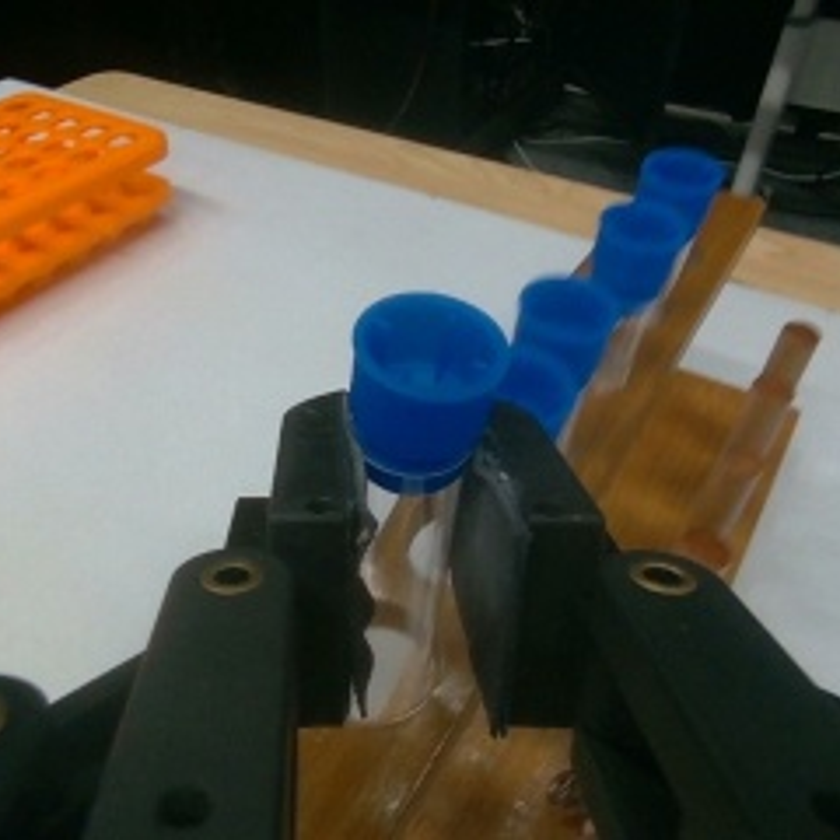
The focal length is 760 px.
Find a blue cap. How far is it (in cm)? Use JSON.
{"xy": [680, 176], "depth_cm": 16.2}
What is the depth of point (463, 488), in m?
0.088
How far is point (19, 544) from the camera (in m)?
0.255
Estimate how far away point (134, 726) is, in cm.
5.2
